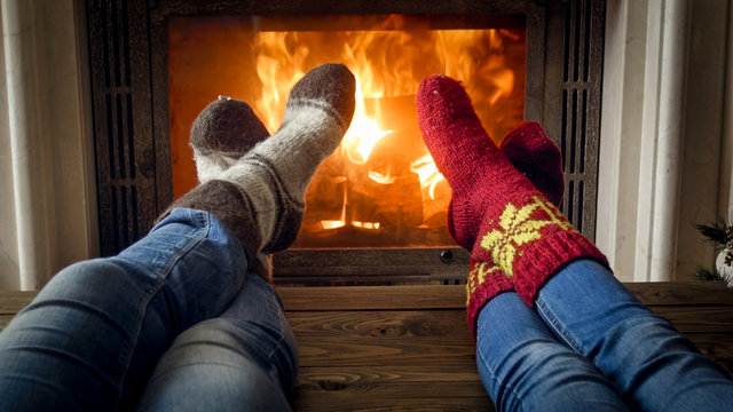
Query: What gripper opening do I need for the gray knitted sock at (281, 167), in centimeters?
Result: 9.1 centimeters
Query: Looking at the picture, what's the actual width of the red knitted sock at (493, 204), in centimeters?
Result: 11.8 centimeters
